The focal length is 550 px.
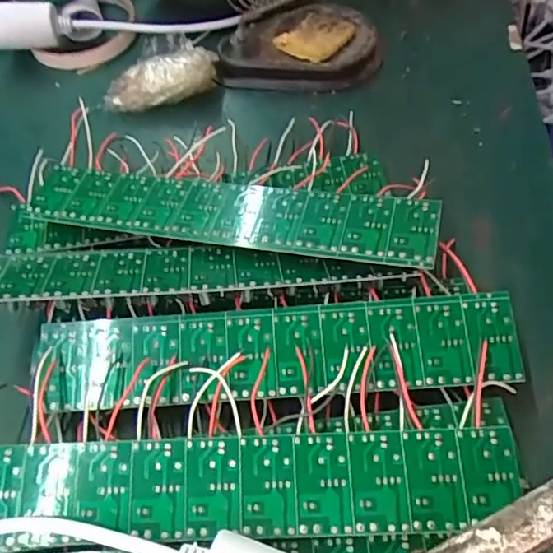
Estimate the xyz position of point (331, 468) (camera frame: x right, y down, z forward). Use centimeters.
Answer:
(2.0, 7.0, 20.0)

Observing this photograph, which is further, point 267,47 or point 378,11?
point 378,11

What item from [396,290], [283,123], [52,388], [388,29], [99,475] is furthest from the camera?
[388,29]

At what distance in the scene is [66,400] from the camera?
0.750 feet

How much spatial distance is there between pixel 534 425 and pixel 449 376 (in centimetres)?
4.7

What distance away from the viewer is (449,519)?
19.3 cm

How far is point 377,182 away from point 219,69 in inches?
5.48

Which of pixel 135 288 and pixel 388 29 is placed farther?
pixel 388 29

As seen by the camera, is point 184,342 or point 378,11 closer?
point 184,342

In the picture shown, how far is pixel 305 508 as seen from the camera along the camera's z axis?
19.6cm

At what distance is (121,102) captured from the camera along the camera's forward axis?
346 millimetres

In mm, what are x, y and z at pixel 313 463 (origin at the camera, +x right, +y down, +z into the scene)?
(13, 69, 201)

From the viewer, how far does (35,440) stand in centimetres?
21.0

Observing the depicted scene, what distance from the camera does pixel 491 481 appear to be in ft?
0.65

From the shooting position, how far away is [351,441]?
20.4 cm

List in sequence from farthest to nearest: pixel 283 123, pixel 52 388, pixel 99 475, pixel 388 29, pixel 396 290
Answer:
1. pixel 388 29
2. pixel 283 123
3. pixel 396 290
4. pixel 52 388
5. pixel 99 475

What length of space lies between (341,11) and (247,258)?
0.23 metres

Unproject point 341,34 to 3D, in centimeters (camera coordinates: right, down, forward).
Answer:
(4.4, -16.2, 36.6)

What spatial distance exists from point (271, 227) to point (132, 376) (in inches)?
3.51

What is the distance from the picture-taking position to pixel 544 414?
9.32 inches

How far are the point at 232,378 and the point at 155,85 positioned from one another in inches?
7.99

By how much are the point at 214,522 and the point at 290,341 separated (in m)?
0.08

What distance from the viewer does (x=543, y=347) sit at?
251mm
